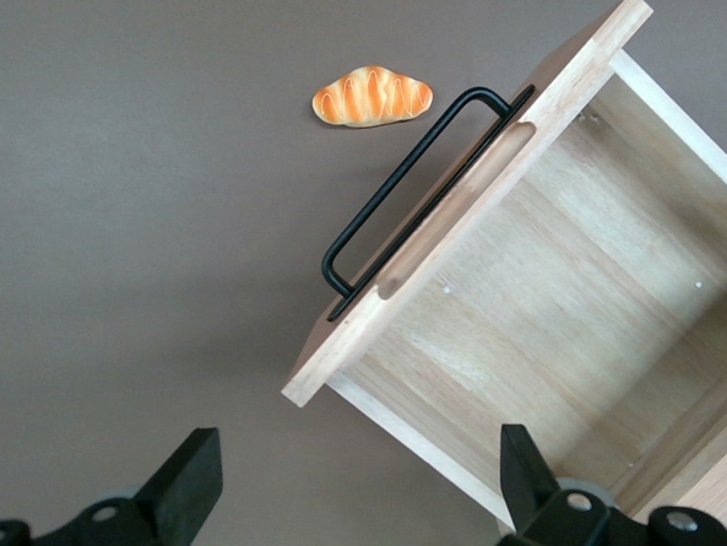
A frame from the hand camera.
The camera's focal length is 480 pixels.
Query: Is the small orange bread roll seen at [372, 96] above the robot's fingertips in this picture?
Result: Yes
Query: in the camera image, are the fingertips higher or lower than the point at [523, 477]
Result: Higher
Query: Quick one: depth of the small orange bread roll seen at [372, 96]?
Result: ~50.6 centimeters
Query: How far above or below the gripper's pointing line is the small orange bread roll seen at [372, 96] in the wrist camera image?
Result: Up 16.5 centimeters
